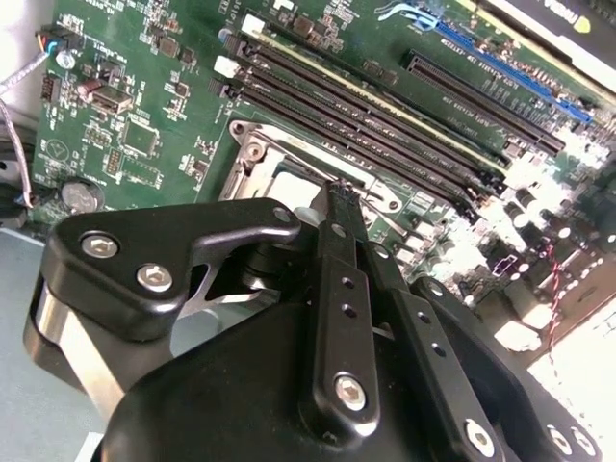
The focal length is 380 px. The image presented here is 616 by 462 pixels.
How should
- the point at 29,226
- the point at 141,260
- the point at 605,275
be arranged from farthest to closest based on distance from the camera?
the point at 29,226 > the point at 605,275 > the point at 141,260

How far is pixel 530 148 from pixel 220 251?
0.176 m

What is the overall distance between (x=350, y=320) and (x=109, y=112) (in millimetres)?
164

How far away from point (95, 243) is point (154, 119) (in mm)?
143

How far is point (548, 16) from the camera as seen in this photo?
0.106m

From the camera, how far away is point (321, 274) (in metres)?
0.093

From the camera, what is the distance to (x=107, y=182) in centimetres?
21.6

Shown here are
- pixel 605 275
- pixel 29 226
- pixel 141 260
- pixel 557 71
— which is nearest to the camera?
pixel 141 260

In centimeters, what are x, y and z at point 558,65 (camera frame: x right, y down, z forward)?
(7.5, -4.8, 11.2)

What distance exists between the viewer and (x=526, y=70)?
0.471 feet

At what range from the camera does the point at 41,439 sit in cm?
15.8

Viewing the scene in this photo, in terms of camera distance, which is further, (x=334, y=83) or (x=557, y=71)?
(x=334, y=83)

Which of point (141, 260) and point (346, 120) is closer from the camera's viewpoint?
point (141, 260)

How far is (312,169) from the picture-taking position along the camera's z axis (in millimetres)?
202

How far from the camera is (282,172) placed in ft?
0.651

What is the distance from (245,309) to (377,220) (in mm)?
114

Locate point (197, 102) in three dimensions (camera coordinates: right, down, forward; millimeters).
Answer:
(-55, -64, 191)

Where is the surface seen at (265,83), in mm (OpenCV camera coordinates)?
(-20, -69, 180)

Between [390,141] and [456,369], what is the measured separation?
0.134 meters

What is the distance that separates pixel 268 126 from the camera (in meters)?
0.194

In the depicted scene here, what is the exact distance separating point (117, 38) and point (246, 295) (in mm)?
147

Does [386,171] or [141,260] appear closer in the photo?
[141,260]

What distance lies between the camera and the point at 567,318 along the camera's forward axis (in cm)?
21.5
